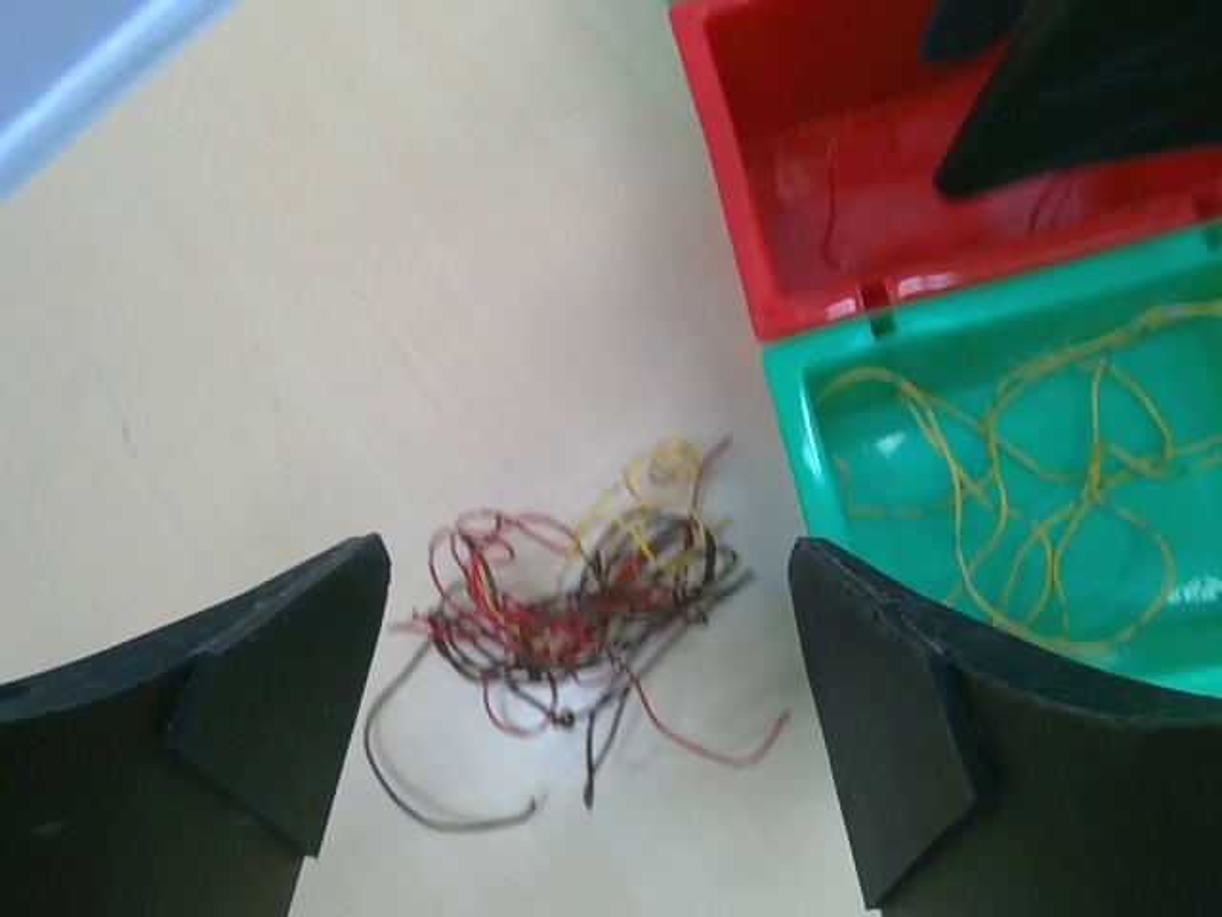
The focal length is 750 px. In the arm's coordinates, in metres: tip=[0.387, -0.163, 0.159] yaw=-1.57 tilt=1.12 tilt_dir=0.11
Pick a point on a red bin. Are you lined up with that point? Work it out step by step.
Red bin: pixel (736, 172)
Going straight down, the gripper lands at: (681, 588)
Error right in the picture ~ 0.030 m
Error up in the picture ~ 0.119 m
Picture right, in the arm's axes = (cos(yaw), sin(yaw)) = (cos(-1.57), sin(-1.57)) = (0.001, -1.000)
Picture up, in the arm's axes = (-sin(yaw), cos(yaw)) = (1.000, 0.001)
Move = error right * picture right + error up * picture up = 0.030 * (0.001, -1.000) + 0.119 * (1.000, 0.001) = (0.119, -0.030) m
New position = tip + move = (0.387, -0.163) + (0.119, -0.030) = (0.506, -0.193) m
Distance to move = sqrt(0.119**2 + (-0.030)**2) = 0.123 m
Lined up (within 0.02 m)? 0.123 >= 0.02, so no
